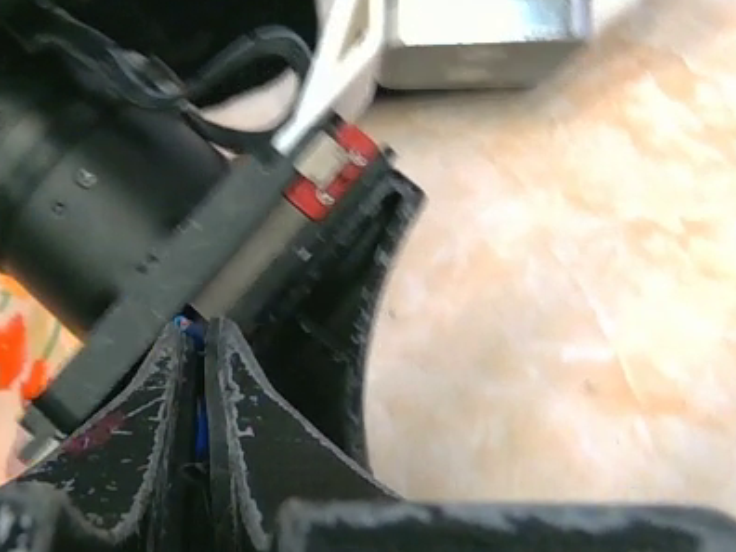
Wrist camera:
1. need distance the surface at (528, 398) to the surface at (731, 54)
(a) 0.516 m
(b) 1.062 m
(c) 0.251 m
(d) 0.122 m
c
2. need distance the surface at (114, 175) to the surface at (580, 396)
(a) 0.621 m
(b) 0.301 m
b
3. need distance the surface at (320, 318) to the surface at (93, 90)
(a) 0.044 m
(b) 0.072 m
b
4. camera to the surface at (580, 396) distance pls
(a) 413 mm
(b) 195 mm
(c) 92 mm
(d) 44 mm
a
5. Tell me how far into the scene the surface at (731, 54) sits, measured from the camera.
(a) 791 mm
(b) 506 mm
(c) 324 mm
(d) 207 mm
b
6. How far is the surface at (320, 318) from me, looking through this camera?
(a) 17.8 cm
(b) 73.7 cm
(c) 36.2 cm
a
